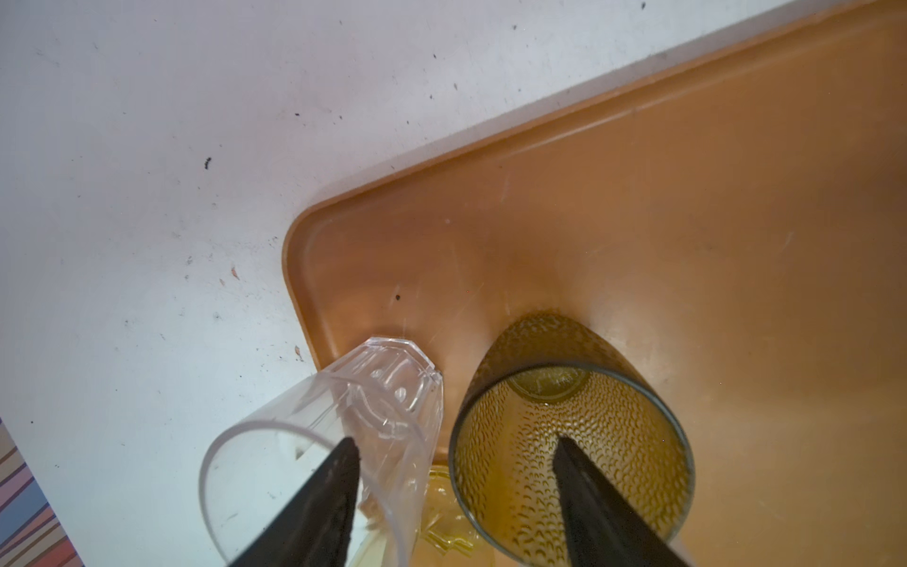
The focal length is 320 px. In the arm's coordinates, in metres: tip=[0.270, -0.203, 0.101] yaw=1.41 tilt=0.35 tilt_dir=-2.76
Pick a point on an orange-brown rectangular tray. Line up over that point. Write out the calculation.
Orange-brown rectangular tray: pixel (694, 211)
Spot straight below the gripper: (459, 439)
Offset right in the image ≈ 0.098 m
Offset up in the image ≈ 0.070 m
Image right, in the arm's axes = (cos(yaw), sin(yaw)) = (cos(1.41), sin(1.41)) = (0.160, 0.987)
Image up, in the arm's axes = (-sin(yaw), cos(yaw)) = (-0.987, 0.160)
Move = offset right × image right + offset up × image up = 0.098 × (0.160, 0.987) + 0.070 × (-0.987, 0.160) = (-0.053, 0.108) m
Goal = tip + move = (0.270, -0.203) + (-0.053, 0.108) = (0.217, -0.095) m
Distance to move = √((-0.053)² + 0.108²) = 0.120 m
Lined up already (within 0.02 m)? 0.120 ≥ 0.02, so no
